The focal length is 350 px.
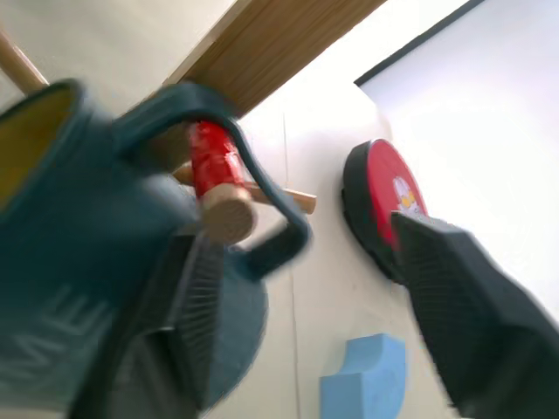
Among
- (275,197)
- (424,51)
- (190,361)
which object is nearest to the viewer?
(190,361)

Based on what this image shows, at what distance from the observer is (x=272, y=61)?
101 millimetres

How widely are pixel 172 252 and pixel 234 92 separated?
5.7 cm

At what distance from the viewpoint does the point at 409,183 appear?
498mm

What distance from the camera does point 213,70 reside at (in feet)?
0.339

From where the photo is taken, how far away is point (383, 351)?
0.295 metres

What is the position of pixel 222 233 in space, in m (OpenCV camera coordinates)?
(-0.009, 0.004, 0.062)

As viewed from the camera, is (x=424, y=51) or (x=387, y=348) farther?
(x=424, y=51)

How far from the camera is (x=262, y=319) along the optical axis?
12.2cm

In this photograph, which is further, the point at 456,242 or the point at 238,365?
the point at 238,365

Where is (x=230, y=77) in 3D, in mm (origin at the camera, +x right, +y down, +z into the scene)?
(-14, -40, 104)

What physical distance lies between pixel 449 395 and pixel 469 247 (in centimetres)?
3.2

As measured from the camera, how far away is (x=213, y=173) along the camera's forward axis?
6.9cm

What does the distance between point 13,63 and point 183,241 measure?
9.0 cm

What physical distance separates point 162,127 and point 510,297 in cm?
8.5

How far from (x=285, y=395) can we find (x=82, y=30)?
1.023ft

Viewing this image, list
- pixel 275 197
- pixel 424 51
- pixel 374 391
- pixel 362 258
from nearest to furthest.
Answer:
pixel 275 197
pixel 374 391
pixel 362 258
pixel 424 51

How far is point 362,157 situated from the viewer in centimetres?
43.9

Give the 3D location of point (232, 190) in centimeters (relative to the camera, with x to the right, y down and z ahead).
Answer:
(-0.8, -0.3, 6.2)

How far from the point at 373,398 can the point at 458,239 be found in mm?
234

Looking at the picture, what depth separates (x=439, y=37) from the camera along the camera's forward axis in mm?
1032

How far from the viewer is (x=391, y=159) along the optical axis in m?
0.486

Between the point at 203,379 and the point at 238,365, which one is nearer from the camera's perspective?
the point at 203,379
